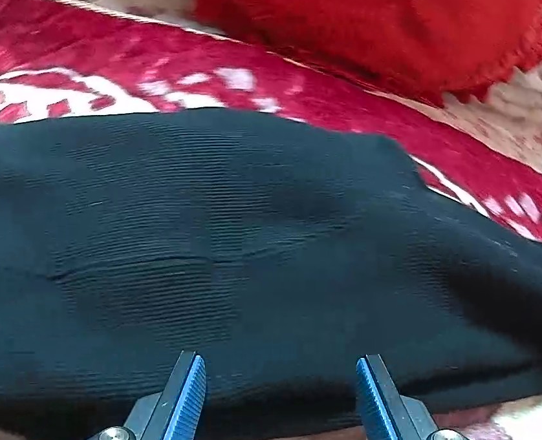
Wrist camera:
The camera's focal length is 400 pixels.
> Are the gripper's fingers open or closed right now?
The gripper is open, with a wide gap between its two fingers.
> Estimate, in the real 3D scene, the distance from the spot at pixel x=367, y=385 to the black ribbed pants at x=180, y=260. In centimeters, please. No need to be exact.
9
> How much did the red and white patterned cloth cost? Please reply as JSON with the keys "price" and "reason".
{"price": null, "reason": "The photo doesn't show what the cloth cost, so I can't tell."}
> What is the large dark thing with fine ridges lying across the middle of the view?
It's a piece of dark ribbed fabric, probably a garment.
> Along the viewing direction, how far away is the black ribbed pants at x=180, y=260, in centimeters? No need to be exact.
15
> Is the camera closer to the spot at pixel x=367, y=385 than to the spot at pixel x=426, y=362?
yep
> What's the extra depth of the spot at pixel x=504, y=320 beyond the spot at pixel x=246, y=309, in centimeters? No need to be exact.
4
